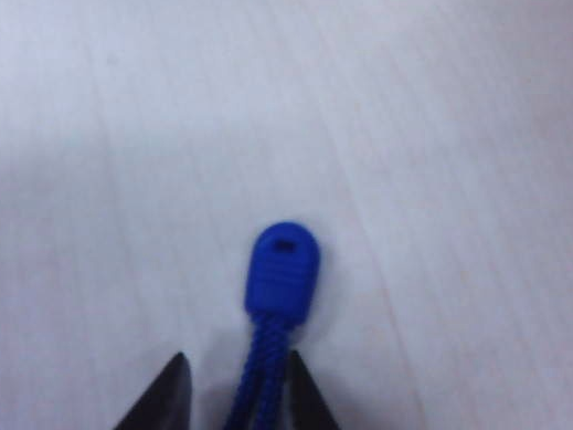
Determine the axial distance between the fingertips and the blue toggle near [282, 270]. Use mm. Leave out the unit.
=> 15
